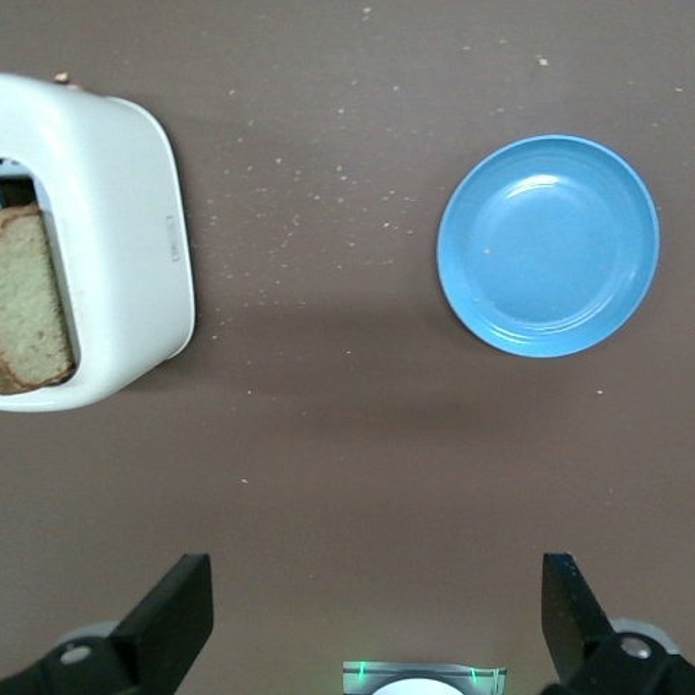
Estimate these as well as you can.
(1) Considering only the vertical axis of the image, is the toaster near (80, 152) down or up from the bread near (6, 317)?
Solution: up
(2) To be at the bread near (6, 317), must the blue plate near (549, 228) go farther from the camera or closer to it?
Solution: closer
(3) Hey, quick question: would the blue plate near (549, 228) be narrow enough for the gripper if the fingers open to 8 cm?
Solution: No
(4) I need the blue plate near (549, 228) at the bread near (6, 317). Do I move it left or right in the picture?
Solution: left
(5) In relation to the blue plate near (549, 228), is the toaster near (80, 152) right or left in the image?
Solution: left
